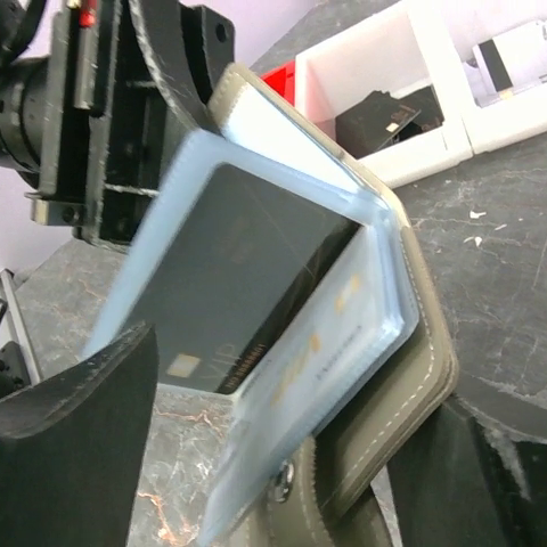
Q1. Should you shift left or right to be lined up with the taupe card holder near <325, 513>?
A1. Hmm, right.

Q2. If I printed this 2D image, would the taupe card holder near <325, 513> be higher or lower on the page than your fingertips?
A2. The taupe card holder near <325, 513> is lower in the 2D image.

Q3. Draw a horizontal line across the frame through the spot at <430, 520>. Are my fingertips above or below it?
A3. In the frame, the fingertips are above the spot at <430, 520>.

